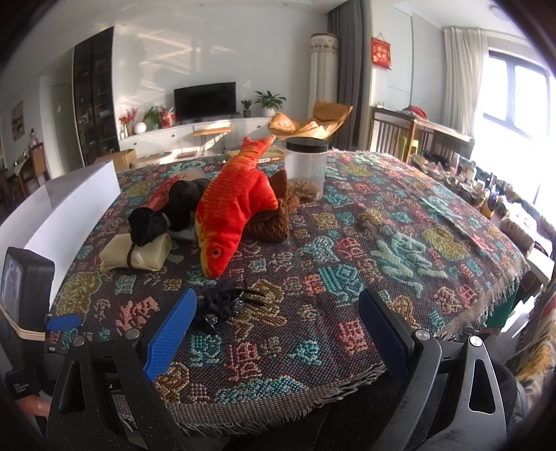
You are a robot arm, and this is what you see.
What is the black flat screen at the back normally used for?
Watching videos or TV

What's the length of the vector from the point at (x=190, y=71) to the orange plush fish at (x=235, y=205), in m?
About 3.090 metres apart.

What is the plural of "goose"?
The plural of "goose" is "geese".

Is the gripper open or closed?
The gripper is open.

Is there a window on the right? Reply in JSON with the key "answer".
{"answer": "yes"}

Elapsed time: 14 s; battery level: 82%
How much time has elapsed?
The elapsed time is 14 s.

